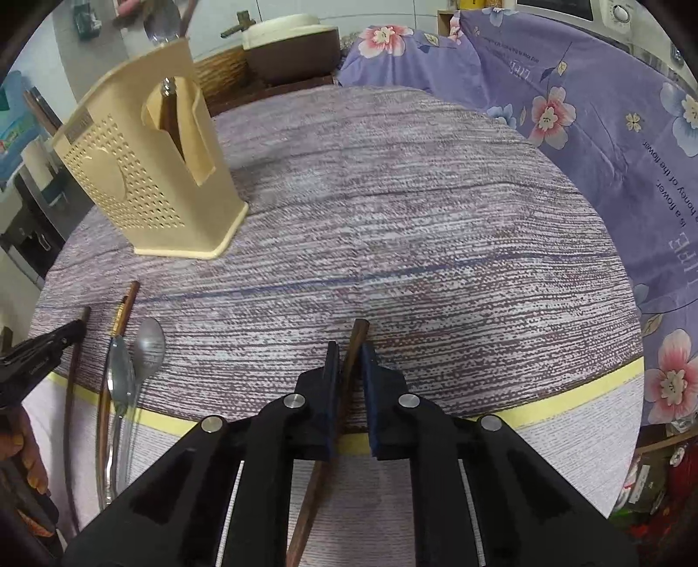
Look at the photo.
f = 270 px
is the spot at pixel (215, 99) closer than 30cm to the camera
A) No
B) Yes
A
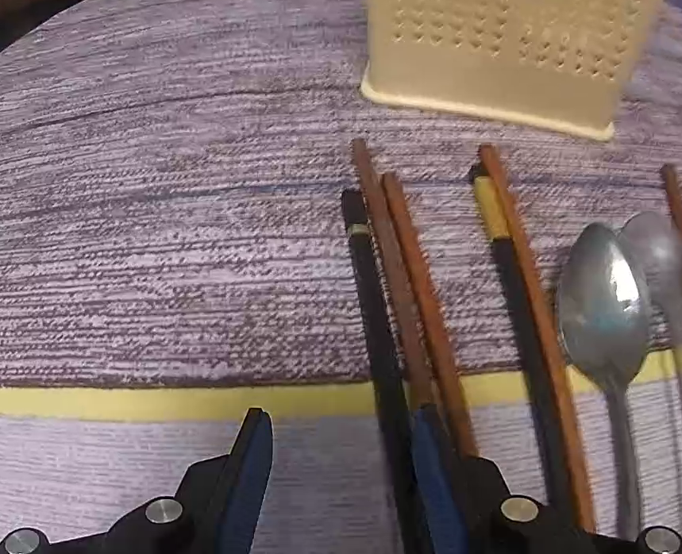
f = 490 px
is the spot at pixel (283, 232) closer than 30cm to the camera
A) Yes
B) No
A
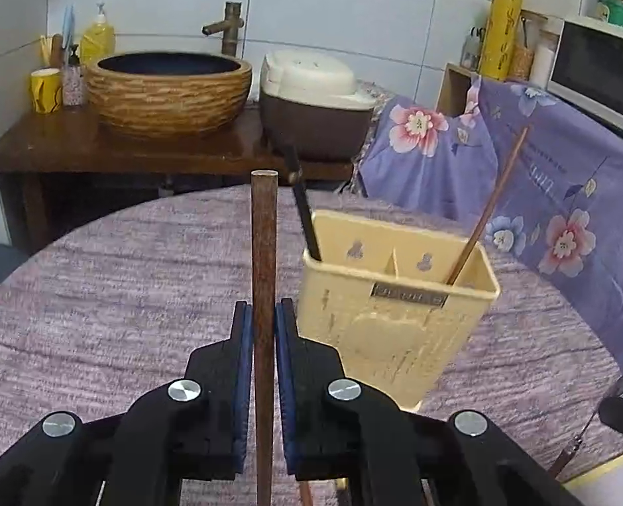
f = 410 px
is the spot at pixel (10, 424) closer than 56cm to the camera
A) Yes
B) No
A
